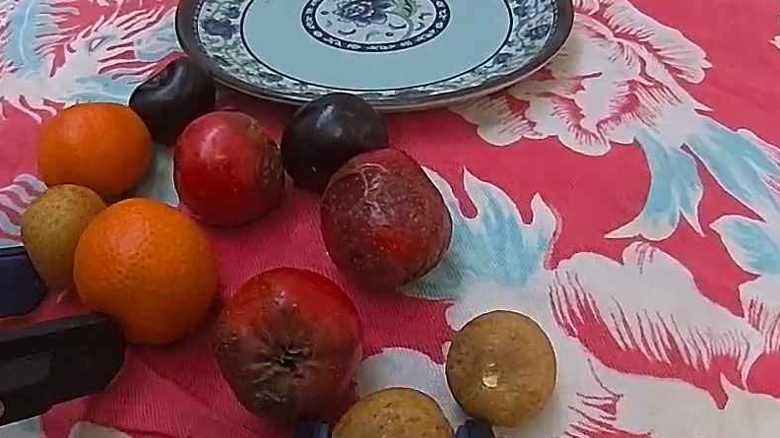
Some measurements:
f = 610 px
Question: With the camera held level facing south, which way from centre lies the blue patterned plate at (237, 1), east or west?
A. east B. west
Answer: A.

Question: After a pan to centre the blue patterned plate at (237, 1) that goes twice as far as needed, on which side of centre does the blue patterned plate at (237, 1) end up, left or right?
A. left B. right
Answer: B.

